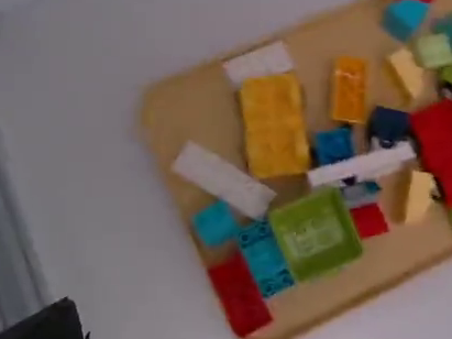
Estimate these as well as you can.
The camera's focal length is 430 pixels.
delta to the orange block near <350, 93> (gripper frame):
2.3 in right / 1.8 in down / 12.9 in forward
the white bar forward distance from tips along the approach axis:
10.5 in
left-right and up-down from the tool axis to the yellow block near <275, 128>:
0.5 in left / 2.7 in down
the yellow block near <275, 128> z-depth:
15.4 in
